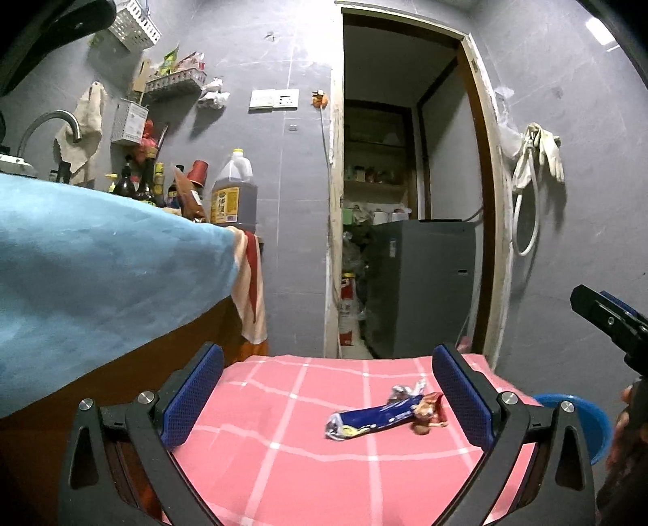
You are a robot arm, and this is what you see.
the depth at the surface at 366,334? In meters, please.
approx. 1.691 m

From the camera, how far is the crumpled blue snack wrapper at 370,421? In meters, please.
approx. 0.264 m

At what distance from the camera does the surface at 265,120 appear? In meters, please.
approx. 0.720 m

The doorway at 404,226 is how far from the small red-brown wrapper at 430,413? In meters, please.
approx. 1.021 m

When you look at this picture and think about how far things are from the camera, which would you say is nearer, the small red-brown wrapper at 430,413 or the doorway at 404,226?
the small red-brown wrapper

